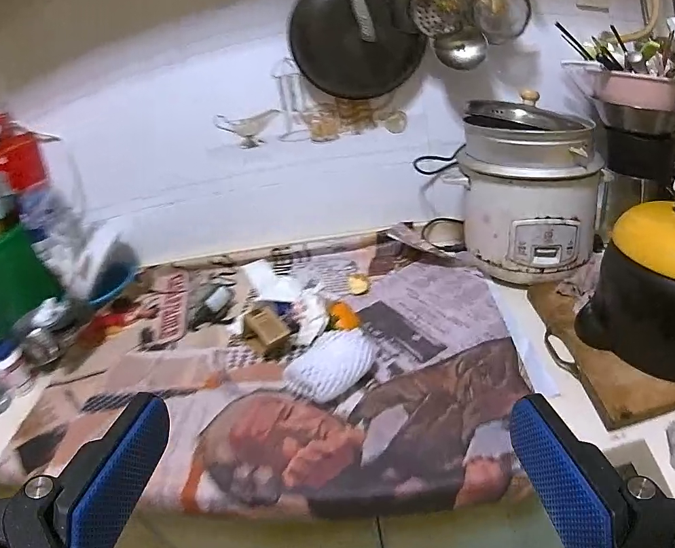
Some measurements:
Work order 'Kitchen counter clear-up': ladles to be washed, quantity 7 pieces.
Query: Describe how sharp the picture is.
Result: The picture is rather soft and smeared, with fine details such as the small print hard to read.
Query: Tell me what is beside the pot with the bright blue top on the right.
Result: The top of that dark pot-like object is yellow, not blue, and a wooden board is beside it.
Query: Give me the range from the camera to the rice cooker seen at <532, 208>. Answer in a sentence.
Result: The rice cooker seen at <532, 208> lies at roughly 567 mm from the camera.
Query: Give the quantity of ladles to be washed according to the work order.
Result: The work order lists 7 pieces.
Query: how far away is the rice cooker seen at <532, 208> from the brown cardboard box seen at <267, 329>
Answer in a sentence.
Result: The brown cardboard box seen at <267, 329> and the rice cooker seen at <532, 208> sit about 427 mm from each other.
Query: Report the depth value at the brown cardboard box seen at <267, 329>. Answer in a sentence.
Result: The picture puts the brown cardboard box seen at <267, 329> at a depth of 580 mm.
Query: Can you see whether pixel <51, 242> or pixel <644, 251> is farther from the camera? Answer in a sentence.
Result: Checking pixel <51, 242> against pixel <644, 251>, the farther from the camera turns out to be pixel <51, 242>.
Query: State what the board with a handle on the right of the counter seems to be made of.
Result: It seems to be made of wood.
